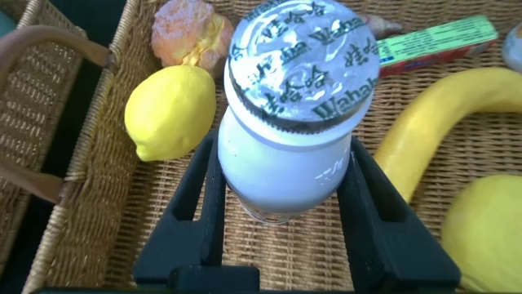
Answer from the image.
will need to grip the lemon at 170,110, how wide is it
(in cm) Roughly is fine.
7 centimeters

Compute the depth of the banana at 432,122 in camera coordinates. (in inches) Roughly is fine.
8 inches

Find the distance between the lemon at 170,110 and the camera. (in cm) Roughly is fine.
19 centimeters

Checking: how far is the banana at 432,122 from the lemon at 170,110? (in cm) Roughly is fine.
19 centimeters

